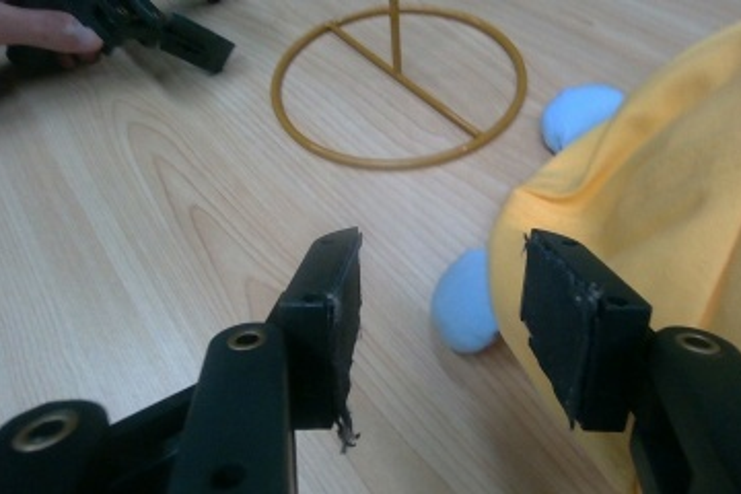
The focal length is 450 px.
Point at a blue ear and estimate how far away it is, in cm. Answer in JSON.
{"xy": [585, 106], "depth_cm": 23.3}
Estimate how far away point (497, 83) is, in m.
0.280
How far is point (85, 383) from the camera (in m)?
0.187
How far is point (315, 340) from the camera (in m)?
0.074
